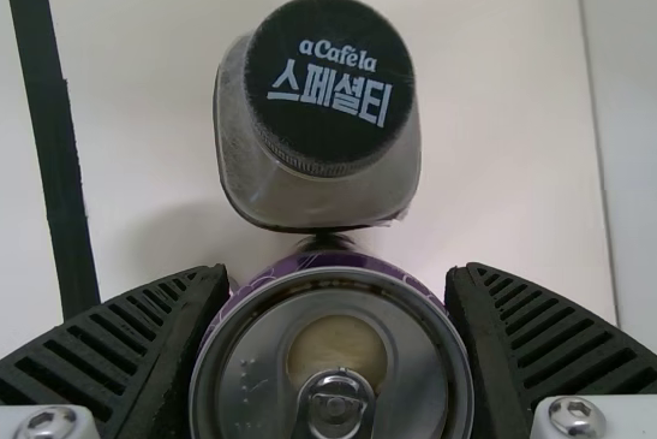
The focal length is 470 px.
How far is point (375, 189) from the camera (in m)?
0.141
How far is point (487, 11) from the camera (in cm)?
28.4
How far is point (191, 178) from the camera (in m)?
0.257
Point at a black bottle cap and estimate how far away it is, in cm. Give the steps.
Position in the image: (329, 70)
Endpoints: (251, 107), (410, 61)
Apparent size = √((410 - 251)² + (107 - 61)²) = 166 px
Actual size ≈ 3.7 cm
Depth = focal length × actual size / apparent size = 470 × 3.7 / 166 = 10.5 cm
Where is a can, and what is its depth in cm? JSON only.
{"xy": [332, 389], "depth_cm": 9.0}
